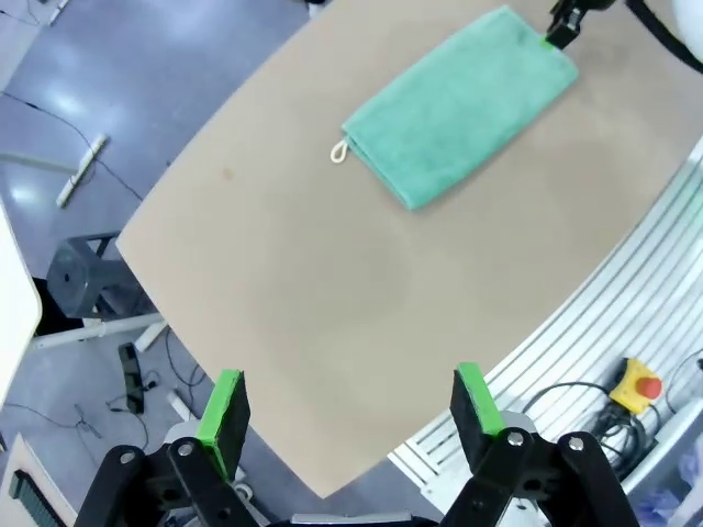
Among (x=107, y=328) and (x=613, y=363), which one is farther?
(x=107, y=328)

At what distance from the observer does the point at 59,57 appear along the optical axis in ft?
6.185

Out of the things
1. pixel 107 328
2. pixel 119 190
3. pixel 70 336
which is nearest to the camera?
pixel 70 336

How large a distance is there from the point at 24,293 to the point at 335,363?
0.809m

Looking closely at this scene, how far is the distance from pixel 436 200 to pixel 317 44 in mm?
324

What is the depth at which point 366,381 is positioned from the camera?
571 mm

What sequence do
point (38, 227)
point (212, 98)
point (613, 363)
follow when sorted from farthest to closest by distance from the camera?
point (38, 227)
point (212, 98)
point (613, 363)

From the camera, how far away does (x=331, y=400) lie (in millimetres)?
583

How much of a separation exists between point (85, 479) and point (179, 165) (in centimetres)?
238.4

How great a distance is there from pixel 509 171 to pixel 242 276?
1.411 feet

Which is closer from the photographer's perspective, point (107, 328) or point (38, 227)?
point (107, 328)

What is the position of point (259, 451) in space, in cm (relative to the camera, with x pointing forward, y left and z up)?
(161.4, 40.3, -79.7)

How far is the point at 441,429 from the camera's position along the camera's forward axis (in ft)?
2.246

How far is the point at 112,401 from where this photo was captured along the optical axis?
1.770m

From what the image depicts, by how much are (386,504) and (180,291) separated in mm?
1359

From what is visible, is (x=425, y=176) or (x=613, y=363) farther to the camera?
(x=613, y=363)

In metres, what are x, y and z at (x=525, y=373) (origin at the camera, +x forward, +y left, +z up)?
(0.651, -0.312, -0.182)

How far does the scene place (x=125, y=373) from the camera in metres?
1.697

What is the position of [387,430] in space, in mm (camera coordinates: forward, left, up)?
(565, -54, -239)

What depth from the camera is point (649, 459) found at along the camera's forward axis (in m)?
0.542

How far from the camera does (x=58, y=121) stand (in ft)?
6.104

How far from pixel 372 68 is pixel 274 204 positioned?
262 millimetres

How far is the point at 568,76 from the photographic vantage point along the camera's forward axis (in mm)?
494
